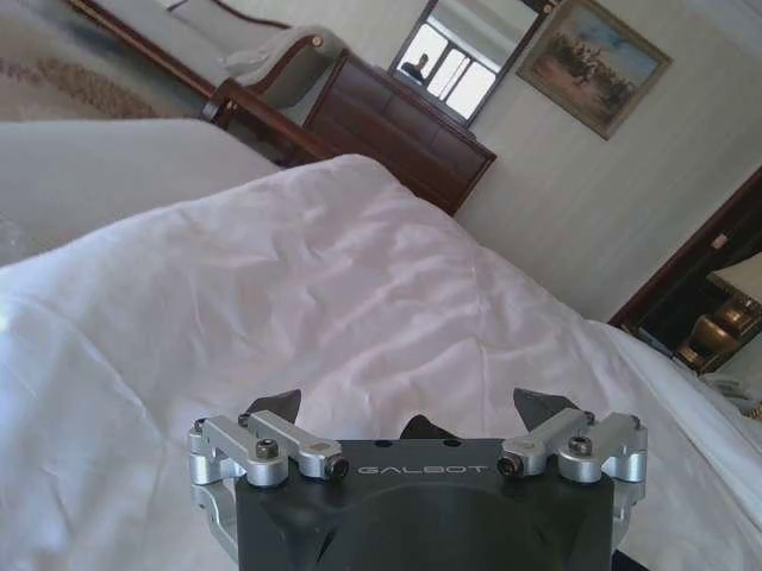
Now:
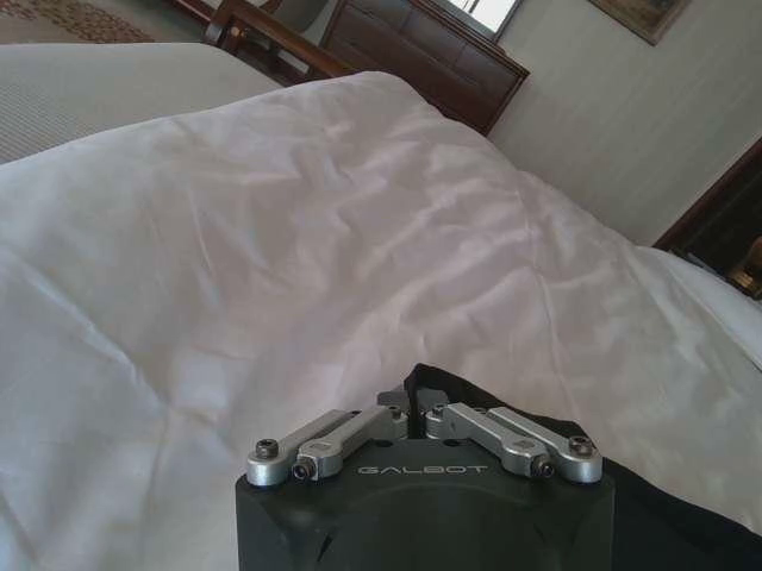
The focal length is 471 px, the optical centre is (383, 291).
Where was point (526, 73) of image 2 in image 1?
[494, 156]
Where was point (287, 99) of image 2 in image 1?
[272, 186]
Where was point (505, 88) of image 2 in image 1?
[475, 169]
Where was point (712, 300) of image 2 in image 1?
[650, 373]
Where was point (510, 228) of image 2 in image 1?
[461, 304]
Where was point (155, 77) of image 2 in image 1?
[155, 153]
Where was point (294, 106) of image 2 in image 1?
[278, 193]
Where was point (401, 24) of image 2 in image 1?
[382, 107]
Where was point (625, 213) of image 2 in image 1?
[586, 287]
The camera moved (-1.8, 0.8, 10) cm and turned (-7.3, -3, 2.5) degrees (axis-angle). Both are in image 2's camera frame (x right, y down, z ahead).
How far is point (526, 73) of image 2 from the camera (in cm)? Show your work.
Same point in image 1: (494, 156)
Lens distortion: small
Without the rotation = (494, 156) rotated by (7.3, 3, -2.5) degrees = (519, 80)
Shift in x = 519 − 526 = -7 px, too small to triangulate
Estimated depth ≈ 268.4 cm
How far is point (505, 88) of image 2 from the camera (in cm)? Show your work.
Same point in image 1: (475, 169)
Lens distortion: small
Without the rotation = (475, 169) rotated by (7.3, 3, -2.5) degrees = (498, 96)
Shift in y = 96 − 88 = 8 px, too small to triangulate
Estimated depth ≈ 272.7 cm
